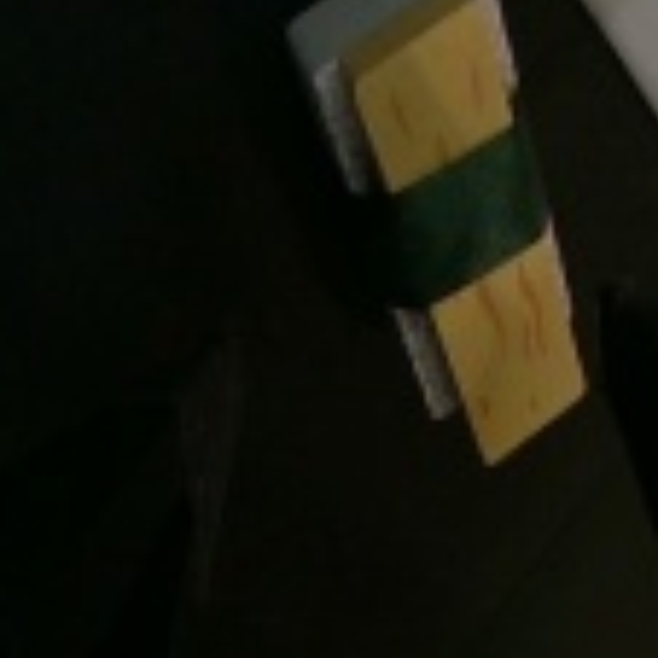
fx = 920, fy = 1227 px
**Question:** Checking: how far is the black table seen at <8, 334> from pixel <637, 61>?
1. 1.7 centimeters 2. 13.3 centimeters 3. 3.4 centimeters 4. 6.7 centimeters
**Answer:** 2.

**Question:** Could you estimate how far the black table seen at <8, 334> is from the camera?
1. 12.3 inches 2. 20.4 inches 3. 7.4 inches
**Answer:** 3.

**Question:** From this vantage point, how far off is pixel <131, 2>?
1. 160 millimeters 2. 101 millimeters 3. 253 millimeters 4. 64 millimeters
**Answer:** 1.

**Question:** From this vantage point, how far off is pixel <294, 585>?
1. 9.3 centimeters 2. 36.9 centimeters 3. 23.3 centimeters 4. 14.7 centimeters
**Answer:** 3.

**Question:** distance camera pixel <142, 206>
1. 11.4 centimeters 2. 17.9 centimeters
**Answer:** 2.

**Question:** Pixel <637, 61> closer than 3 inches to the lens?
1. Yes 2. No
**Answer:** 2.

